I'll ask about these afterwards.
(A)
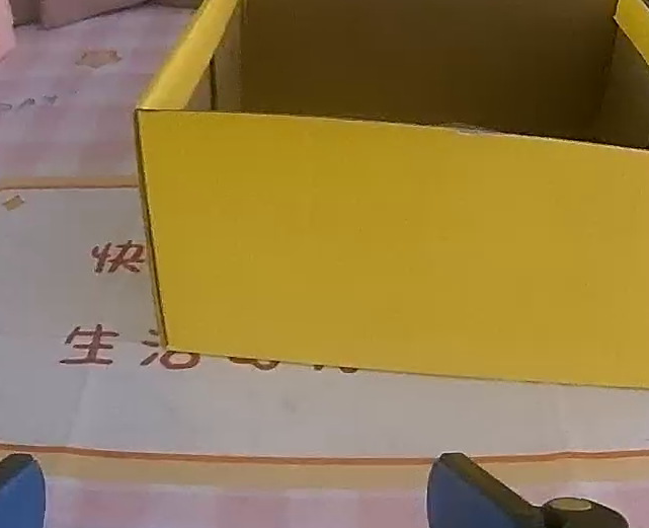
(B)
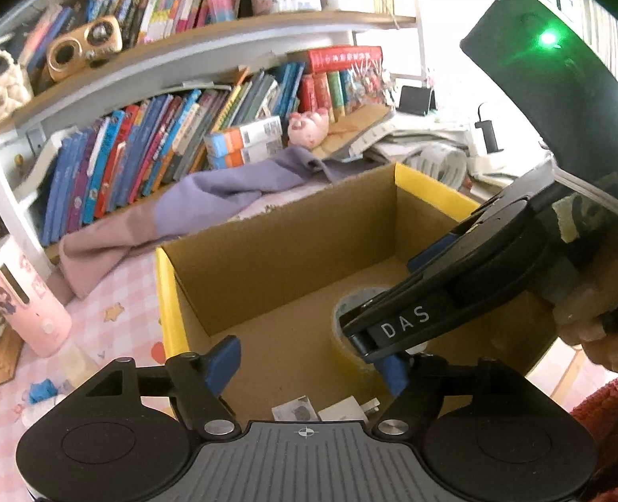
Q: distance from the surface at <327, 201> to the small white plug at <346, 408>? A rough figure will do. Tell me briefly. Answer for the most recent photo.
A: About 0.18 meters, straight-line.
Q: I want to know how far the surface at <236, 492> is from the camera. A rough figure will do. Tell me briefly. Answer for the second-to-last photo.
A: Roughly 0.27 meters from the viewpoint.
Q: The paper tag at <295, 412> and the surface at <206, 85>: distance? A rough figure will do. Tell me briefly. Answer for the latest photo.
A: About 0.57 meters.
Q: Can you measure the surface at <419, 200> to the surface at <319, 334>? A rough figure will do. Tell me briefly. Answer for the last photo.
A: Straight line: 0.16 meters.
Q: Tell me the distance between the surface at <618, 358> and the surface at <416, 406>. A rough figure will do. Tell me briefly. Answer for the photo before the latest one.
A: Somewhere around 0.09 meters.
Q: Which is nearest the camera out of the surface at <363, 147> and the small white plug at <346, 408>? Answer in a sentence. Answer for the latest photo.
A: I'd say the small white plug at <346, 408>.
